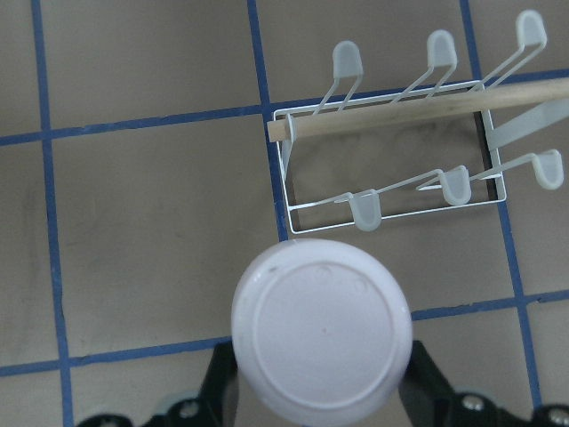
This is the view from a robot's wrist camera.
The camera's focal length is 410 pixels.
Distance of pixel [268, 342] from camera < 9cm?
no
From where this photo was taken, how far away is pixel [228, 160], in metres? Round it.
0.44m
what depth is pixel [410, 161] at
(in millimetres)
446mm
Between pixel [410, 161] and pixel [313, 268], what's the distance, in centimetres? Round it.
34cm
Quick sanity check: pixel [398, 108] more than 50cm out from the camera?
no
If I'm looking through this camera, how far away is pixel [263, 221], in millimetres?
438mm
